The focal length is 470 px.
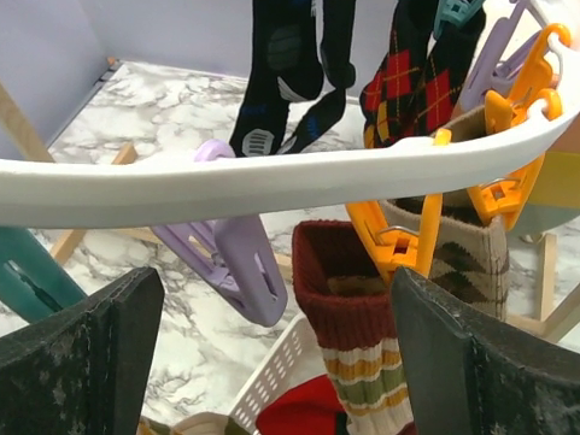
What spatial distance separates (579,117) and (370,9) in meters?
0.343

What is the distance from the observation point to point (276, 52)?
1.743 feet

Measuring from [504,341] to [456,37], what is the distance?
271mm

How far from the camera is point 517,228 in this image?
1.803ft

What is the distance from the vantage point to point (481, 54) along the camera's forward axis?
10.17 inches

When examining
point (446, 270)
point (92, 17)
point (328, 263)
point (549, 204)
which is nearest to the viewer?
point (328, 263)

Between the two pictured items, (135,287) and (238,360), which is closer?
(135,287)

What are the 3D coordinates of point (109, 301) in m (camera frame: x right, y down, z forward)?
(-0.043, 0.020, 0.112)

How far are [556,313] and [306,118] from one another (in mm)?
360

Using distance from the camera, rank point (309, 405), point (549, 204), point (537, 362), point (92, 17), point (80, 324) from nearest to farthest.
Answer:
point (537, 362) → point (80, 324) → point (309, 405) → point (549, 204) → point (92, 17)

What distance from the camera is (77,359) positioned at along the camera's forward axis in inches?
3.63

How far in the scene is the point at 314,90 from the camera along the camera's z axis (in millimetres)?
579

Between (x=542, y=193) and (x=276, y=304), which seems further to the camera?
(x=542, y=193)

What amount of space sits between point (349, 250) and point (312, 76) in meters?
0.407

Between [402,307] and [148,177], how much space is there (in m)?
0.080

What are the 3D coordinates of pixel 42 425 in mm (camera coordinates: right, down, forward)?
(-42, 36, 80)

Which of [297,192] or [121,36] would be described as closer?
[297,192]

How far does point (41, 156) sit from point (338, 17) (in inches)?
14.73

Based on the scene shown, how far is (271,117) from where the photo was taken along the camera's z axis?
0.619m

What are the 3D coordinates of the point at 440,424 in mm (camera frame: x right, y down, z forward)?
(32, 44, 100)

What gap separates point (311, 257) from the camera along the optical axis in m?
0.210

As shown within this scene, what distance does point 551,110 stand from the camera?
5.96 inches

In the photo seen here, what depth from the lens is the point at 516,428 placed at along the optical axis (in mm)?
65
